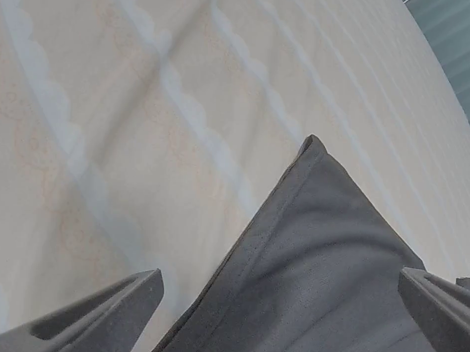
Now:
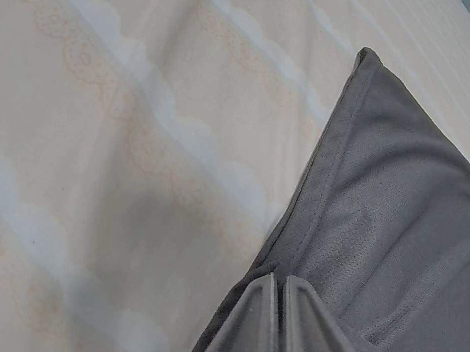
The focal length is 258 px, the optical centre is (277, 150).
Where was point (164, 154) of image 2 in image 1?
[91, 242]
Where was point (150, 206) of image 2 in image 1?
[75, 285]
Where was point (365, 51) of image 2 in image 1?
[311, 139]
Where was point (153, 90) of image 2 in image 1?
[88, 182]
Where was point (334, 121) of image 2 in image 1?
[261, 215]
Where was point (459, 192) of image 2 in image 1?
[391, 277]
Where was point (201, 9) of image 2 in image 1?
[149, 96]
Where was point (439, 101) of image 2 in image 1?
[389, 181]
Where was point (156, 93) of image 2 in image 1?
[91, 185]
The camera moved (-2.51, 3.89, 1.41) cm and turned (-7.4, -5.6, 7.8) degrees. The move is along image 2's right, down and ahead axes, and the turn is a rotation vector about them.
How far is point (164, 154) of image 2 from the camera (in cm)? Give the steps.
In image 1: (91, 242)
Lens distortion: too large to triangulate
Depth by eye ~ 10.2 cm
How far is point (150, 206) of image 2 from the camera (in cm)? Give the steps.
In image 1: (75, 285)
Lens distortion: too large to triangulate
Depth by eye ~ 9.3 cm
